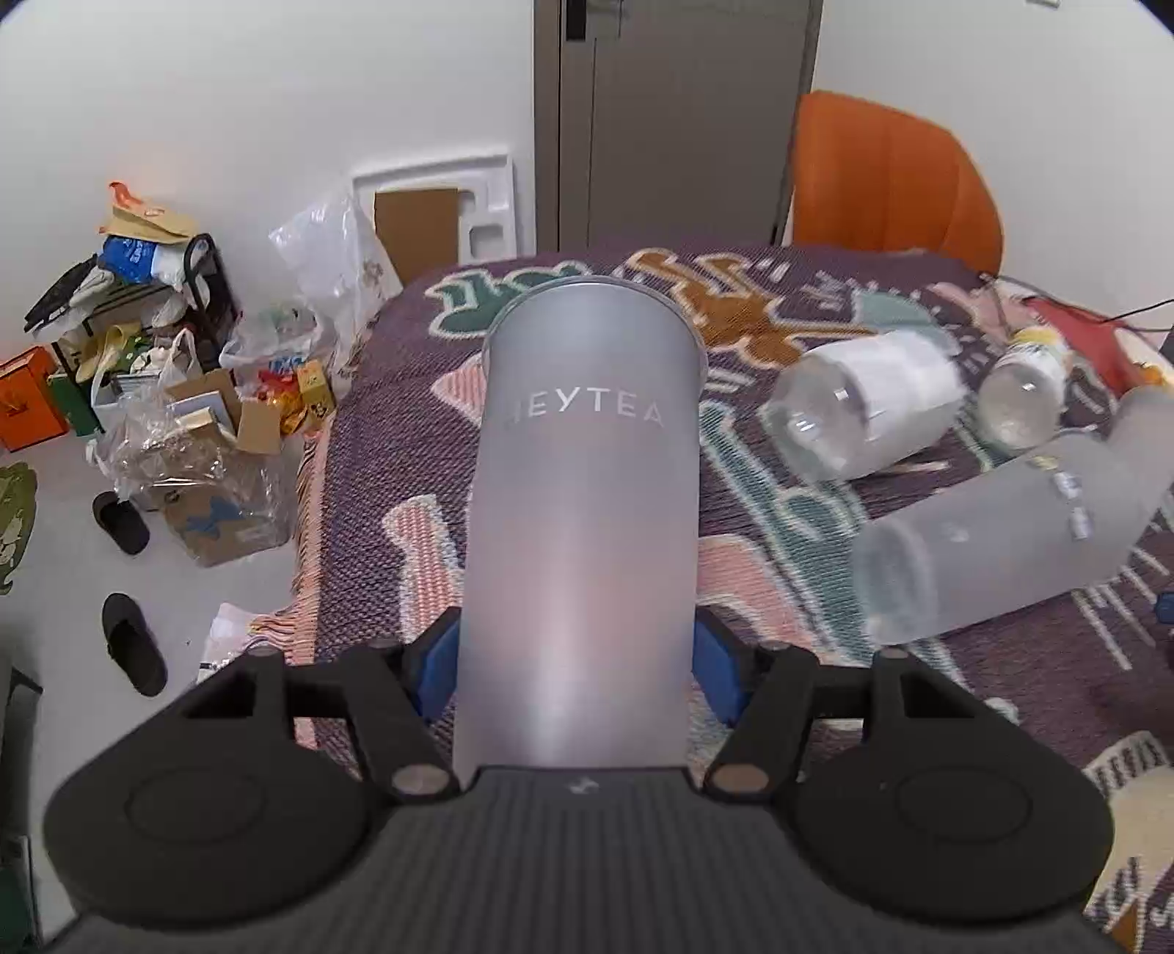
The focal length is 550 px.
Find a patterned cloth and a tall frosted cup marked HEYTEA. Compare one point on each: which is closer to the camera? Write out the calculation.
Patterned cloth: pixel (789, 296), depth ~ 39.2 cm
Tall frosted cup marked HEYTEA: pixel (580, 564), depth ~ 11.4 cm
Depths: 11.4 < 39.2
Answer: tall frosted cup marked HEYTEA
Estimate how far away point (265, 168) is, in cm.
115.2
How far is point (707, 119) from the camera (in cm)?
135.5
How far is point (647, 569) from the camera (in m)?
0.117
